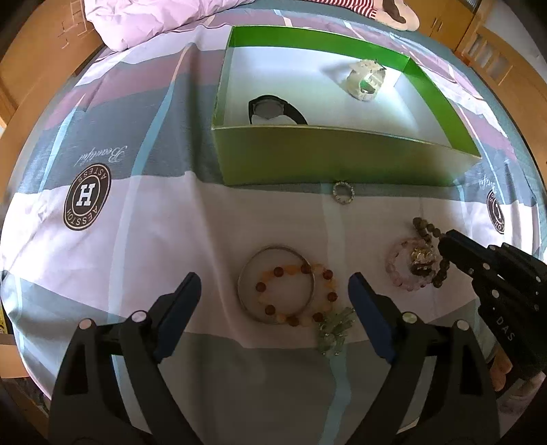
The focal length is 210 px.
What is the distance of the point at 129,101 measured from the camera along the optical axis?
0.707 feet

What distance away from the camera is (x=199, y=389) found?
0.12 metres

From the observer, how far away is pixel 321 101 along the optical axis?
9.06 inches

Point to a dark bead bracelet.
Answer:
[423, 231]

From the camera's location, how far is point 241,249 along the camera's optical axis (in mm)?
162

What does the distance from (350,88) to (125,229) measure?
12.24 inches

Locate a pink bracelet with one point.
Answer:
[398,267]

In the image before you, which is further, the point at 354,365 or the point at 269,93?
the point at 269,93

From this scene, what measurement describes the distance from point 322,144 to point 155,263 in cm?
15.6

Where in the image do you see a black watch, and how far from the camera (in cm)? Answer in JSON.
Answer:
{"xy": [274, 110], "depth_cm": 19.4}

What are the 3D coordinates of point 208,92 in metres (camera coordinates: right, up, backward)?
(-0.081, 0.157, -0.223)

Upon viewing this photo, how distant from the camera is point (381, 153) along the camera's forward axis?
0.14 metres

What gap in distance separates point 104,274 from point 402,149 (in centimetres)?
27.6

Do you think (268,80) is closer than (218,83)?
No

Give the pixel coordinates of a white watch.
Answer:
(365, 80)

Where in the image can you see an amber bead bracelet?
[301, 294]

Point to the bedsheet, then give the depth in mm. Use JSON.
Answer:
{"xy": [137, 223], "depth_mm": 160}

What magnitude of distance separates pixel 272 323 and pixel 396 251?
0.417ft

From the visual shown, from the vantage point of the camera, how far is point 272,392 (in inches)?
4.79

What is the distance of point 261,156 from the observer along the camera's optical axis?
0.14 m

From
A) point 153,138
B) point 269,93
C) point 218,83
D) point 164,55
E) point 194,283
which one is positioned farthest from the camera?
point 164,55

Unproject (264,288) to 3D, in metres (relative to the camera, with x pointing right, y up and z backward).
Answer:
(-0.007, -0.052, -0.152)

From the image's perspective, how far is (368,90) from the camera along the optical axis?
0.755ft
